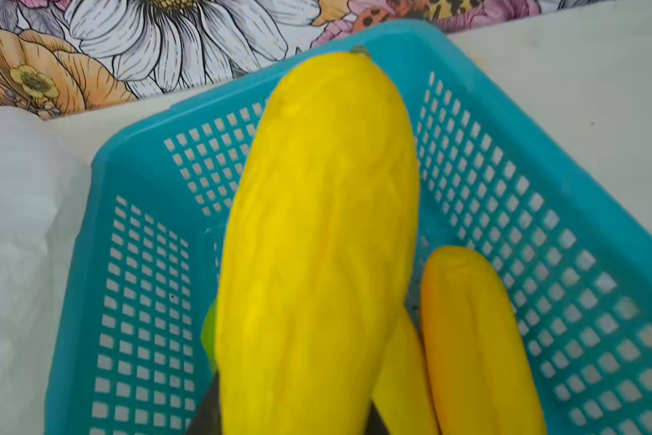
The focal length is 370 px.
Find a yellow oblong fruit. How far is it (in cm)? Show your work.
Position in the image: (489, 413)
Edge pixels: (430, 381), (526, 357)
Span in the image = √((526 − 430)² + (381 − 357)²) = 99 px
Real span ≈ 4.8 cm
Depth = focal length × real span / span in the image = 370 × 4.8 / 99 = 17.9 cm
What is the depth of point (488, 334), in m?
0.190
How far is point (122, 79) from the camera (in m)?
0.536
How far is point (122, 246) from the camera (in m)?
0.253
